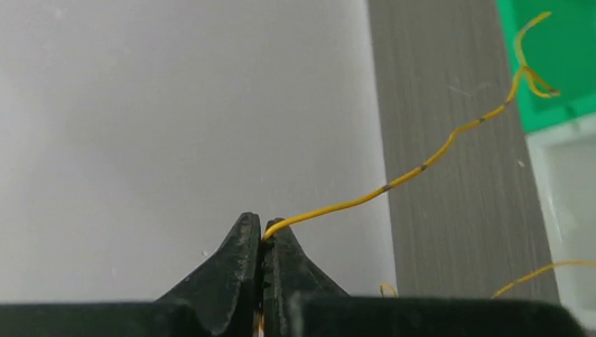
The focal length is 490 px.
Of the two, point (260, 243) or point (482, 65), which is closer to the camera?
point (260, 243)

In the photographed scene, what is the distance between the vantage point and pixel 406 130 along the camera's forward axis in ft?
1.879

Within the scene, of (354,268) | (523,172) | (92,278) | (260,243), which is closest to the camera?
(260,243)

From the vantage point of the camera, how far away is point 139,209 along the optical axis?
53.2cm

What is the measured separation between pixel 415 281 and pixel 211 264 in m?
0.508

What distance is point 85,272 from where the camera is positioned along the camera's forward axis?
507 mm

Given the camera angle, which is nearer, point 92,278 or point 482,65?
point 482,65

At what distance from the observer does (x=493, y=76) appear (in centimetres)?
44.8

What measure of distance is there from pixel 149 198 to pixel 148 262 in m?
0.071

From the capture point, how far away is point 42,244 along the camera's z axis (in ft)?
1.622

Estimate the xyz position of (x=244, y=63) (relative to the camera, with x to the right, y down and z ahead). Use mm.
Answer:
(-66, -130, 595)

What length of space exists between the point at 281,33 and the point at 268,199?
0.213m

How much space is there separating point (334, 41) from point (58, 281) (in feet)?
1.446

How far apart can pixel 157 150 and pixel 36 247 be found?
164 mm

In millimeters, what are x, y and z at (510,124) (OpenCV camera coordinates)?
(185, -38, 433)

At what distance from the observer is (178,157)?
0.554 m

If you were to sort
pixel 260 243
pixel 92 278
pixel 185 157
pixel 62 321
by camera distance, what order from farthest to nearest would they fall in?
pixel 185 157 → pixel 92 278 → pixel 260 243 → pixel 62 321

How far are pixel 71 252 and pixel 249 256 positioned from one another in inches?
18.37

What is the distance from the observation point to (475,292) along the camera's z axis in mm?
482

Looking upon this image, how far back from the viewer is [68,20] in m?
0.526

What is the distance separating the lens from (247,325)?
0.254 ft

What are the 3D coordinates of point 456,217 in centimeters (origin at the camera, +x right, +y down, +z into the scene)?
(16.0, 5.0, 50.1)
